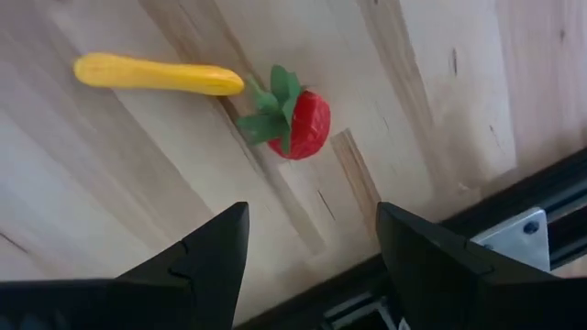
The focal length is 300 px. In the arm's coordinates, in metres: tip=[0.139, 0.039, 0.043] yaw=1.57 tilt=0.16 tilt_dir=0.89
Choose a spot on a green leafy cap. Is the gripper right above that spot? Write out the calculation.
Green leafy cap: pixel (266, 126)
Going straight down, the gripper lands at: (299, 152)
Gap right in the image ≈ -0.018 m
Gap up in the image ≈ 0.024 m
Image right, in the arm's axes = (cos(yaw), sin(yaw)) = (cos(1.57), sin(1.57)) = (0.001, 1.000)
Image up, in the arm's axes = (-sin(yaw), cos(yaw)) = (-1.000, 0.001)
Move = gap right * image right + gap up * image up = -0.018 * (0.001, 1.000) + 0.024 * (-1.000, 0.001) = (-0.024, -0.018) m
Goal = tip + move = (0.139, 0.039) + (-0.024, -0.018) = (0.115, 0.021) m
Distance to move = sqrt((-0.024)^2 + (-0.018)^2) = 0.030 m
Lined up (within 0.02 m)? 0.030 >= 0.02, so no
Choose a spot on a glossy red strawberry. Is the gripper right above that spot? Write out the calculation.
Glossy red strawberry: pixel (290, 124)
Going straight down, the gripper lands at: (299, 152)
Gap right in the image ≈ -0.008 m
Gap up in the image ≈ 0.026 m
Image right, in the arm's axes = (cos(yaw), sin(yaw)) = (cos(1.57), sin(1.57)) = (0.001, 1.000)
Image up, in the arm's axes = (-sin(yaw), cos(yaw)) = (-1.000, 0.001)
Move = gap right * image right + gap up * image up = -0.008 * (0.001, 1.000) + 0.026 * (-1.000, 0.001) = (-0.026, -0.008) m
Goal = tip + move = (0.139, 0.039) + (-0.026, -0.008) = (0.113, 0.031) m
Distance to move = sqrt((-0.026)^2 + (-0.008)^2) = 0.027 m
Lined up (within 0.02 m)? 0.027 >= 0.02, so no
